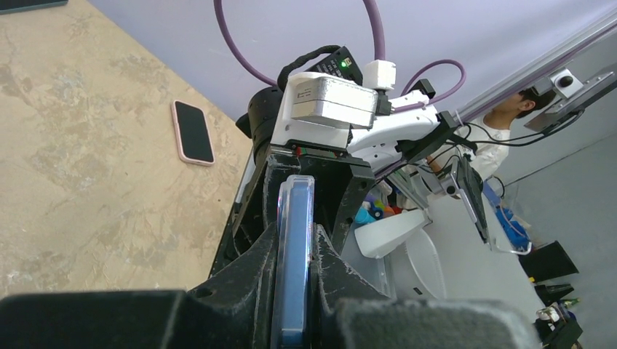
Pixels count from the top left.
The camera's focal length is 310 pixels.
Question: How far into the scene is the spot at x=423, y=286, counting from the camera, in inches? Digits only.
Answer: 43.4

Question: Judge whether the spot at x=272, y=262 lies more than 6 inches away from the camera.
Answer: No.

Question: Does the spot at x=411, y=158 appear closer to the camera than the spot at x=305, y=247 in this picture?
Answer: No.

Question: How distant is the spot at x=411, y=158 from the spot at x=272, y=262, in inches? Digits only.
Answer: 18.3

Question: Give me the range from the camera to the spot at x=543, y=179. Report lengths in inches. Digits only.
Answer: 105.8

